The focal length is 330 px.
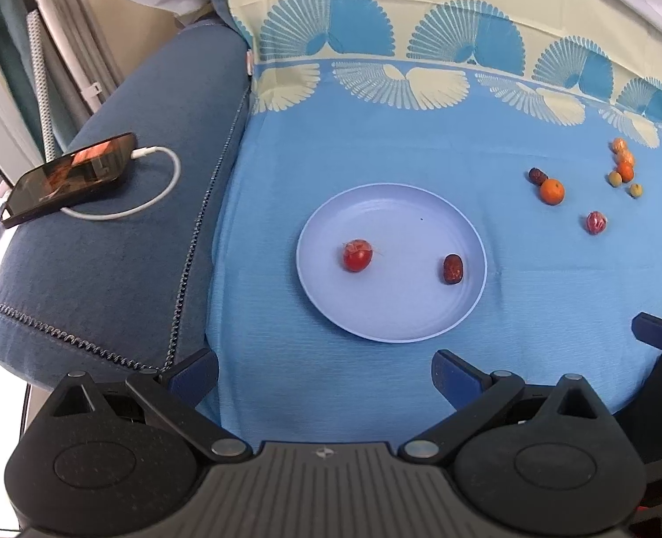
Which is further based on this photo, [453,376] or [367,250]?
[367,250]

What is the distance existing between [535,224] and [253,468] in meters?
0.444

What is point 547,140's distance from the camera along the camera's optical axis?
0.465 metres

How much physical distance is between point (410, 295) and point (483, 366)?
0.107 metres

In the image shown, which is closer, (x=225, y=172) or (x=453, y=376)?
(x=453, y=376)

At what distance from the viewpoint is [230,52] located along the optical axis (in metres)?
0.475

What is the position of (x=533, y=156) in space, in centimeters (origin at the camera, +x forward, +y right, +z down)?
(44.6, 33.7, -18.8)

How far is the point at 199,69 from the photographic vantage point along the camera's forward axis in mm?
405

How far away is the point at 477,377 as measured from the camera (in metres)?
0.100

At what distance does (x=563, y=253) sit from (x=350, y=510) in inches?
16.99

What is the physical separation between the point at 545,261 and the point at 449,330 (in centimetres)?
17.7

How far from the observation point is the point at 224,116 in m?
0.438

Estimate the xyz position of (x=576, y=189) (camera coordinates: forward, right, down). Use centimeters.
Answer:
(40.4, 39.3, -12.8)

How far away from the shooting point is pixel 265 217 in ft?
1.318

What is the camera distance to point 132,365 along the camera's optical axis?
215 mm

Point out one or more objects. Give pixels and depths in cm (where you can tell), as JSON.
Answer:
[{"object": "blue cloth", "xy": [381, 154], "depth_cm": 46.2}, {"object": "dark red date", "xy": [453, 269], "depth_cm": 32.9}, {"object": "pale blue plate", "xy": [407, 331], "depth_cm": 31.1}, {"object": "white cable", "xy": [177, 171]}, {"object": "phone", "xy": [70, 176], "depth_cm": 22.7}, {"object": "red tomato-like fruit", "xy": [356, 255], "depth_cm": 33.7}]

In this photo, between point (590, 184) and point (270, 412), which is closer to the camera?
point (270, 412)

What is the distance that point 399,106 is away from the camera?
0.527 metres
